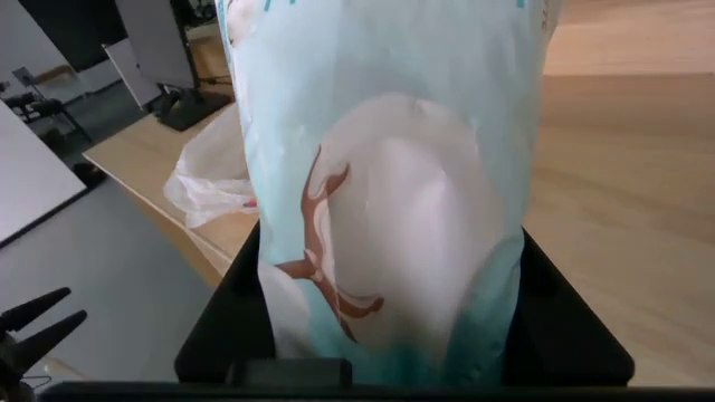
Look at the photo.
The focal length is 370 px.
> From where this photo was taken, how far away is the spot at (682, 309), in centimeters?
23.5 centimeters.
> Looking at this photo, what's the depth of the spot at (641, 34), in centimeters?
43.1 centimeters.
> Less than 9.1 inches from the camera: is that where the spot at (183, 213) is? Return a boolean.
False
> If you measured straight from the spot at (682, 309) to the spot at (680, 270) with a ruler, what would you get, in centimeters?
3.3 centimeters.
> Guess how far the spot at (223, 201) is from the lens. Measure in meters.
0.499 meters.
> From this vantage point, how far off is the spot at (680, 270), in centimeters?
25.4 centimeters.
